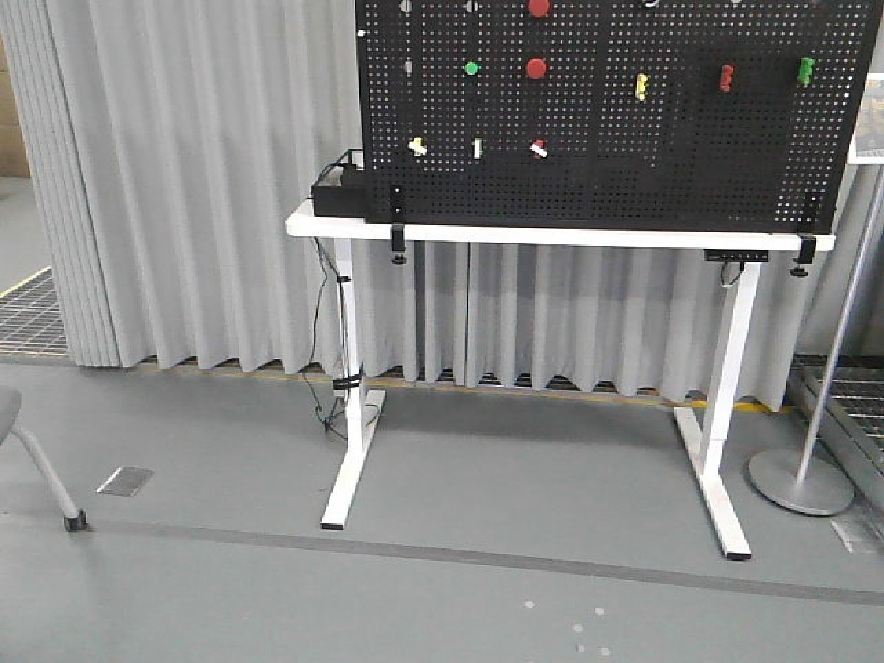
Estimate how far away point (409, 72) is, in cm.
137.2
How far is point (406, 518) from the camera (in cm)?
187.3
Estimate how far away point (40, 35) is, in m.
2.092
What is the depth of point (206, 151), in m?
2.323
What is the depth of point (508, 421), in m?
2.296
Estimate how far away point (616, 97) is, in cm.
138.0
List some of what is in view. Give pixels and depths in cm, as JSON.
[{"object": "black power cable", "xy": [326, 270], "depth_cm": 228.4}, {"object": "grey pleated curtain", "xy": [183, 138], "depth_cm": 225.1}, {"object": "black perforated pegboard panel", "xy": [611, 113], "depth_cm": 138.4}, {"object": "grey chair with caster", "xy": [75, 518], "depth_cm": 180.9}]
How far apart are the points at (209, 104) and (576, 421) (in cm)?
159.5
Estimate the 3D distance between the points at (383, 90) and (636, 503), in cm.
133.1
